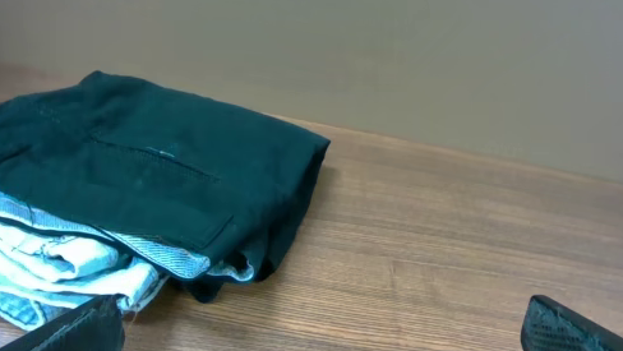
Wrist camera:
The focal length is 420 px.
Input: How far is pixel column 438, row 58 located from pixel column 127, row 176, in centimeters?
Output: ~43.1 cm
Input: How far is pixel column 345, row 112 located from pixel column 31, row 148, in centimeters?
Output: ~40.4 cm
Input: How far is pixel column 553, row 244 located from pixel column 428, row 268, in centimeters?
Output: ~17.7 cm
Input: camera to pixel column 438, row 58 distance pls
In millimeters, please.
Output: ~561 mm
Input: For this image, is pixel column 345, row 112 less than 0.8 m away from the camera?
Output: Yes
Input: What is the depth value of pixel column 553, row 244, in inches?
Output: ~17.8 in
